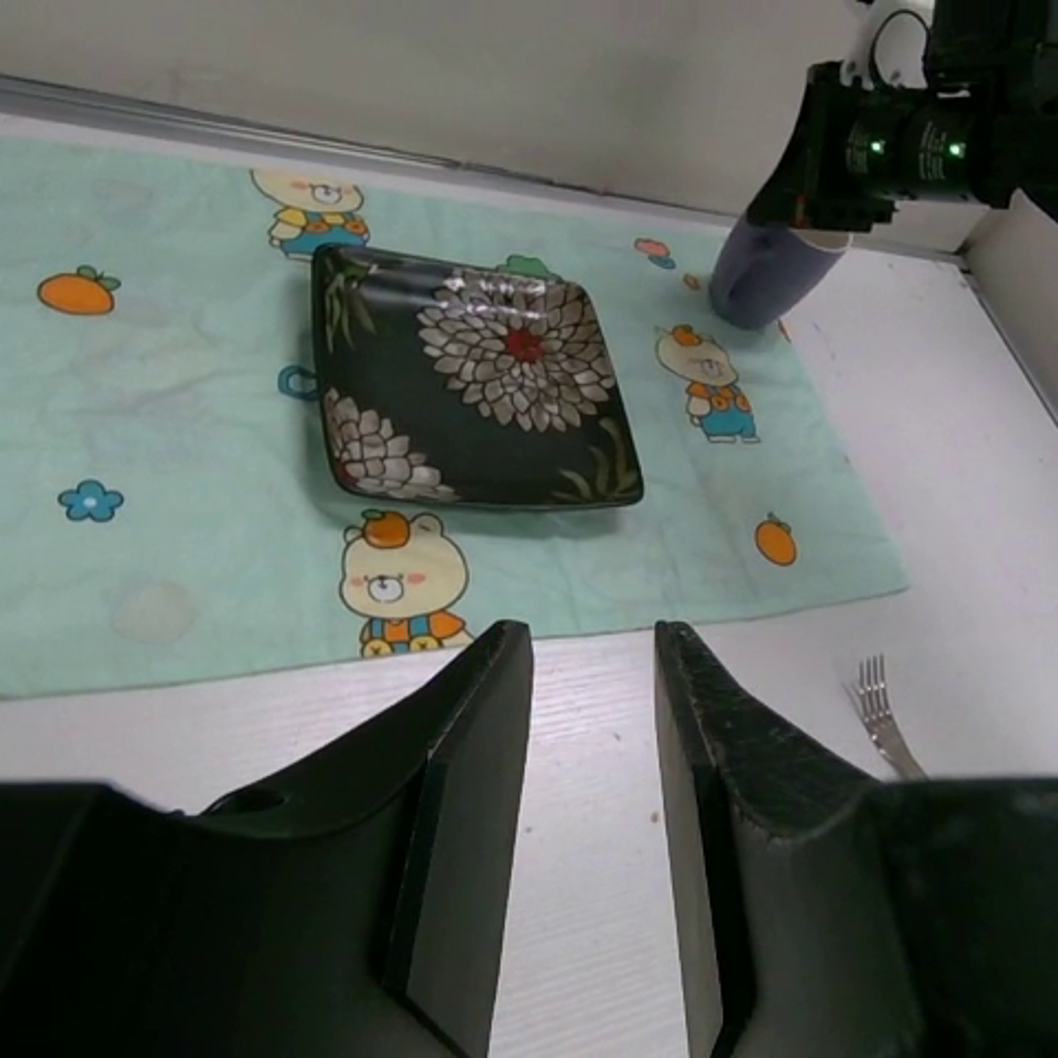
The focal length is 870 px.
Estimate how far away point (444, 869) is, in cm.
7.9
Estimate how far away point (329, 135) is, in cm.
62.9
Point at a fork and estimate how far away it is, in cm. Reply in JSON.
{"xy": [871, 693], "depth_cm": 56.0}
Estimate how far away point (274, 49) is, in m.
0.566
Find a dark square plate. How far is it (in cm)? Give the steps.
Pixel: (466, 380)
Edge pixels: (317, 369), (618, 389)
Size in the image = sqrt((618 - 317)**2 + (389 - 369)**2) = 302 px
Real size ~ 19.3 cm
Depth = focal length * real size / size in the image = 870 * 19.3 / 302 = 55.6 cm
